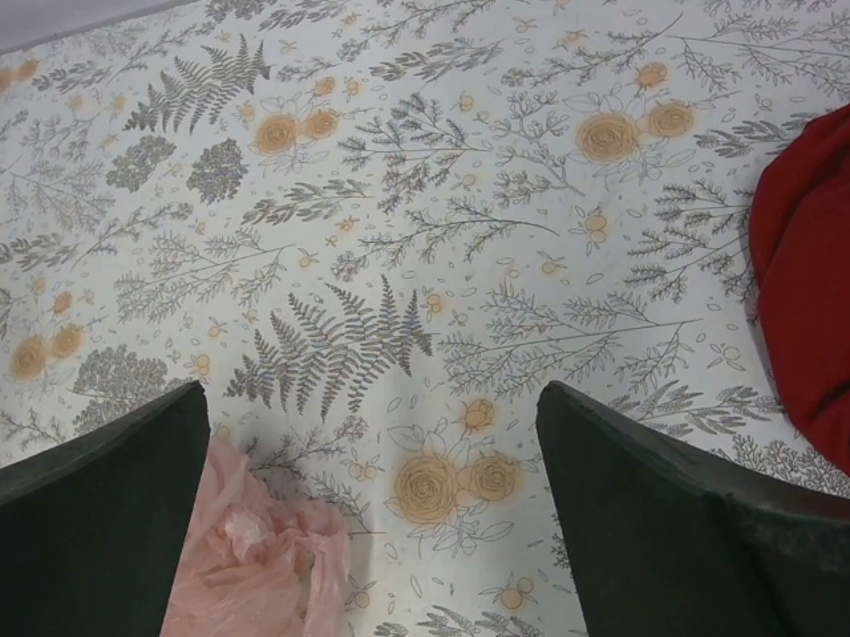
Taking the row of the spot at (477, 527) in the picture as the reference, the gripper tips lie above it.
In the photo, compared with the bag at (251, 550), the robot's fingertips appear higher.
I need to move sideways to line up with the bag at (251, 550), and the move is 0.064 m to the left.
